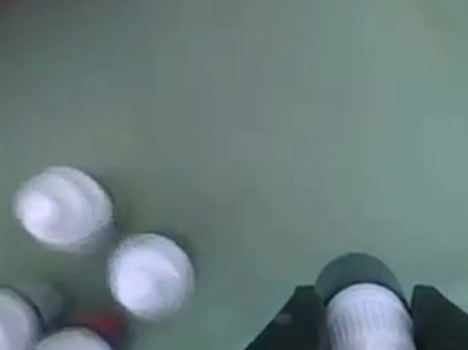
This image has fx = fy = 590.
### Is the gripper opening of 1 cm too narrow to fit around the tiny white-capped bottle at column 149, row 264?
Yes

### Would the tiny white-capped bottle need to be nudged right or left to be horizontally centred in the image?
right

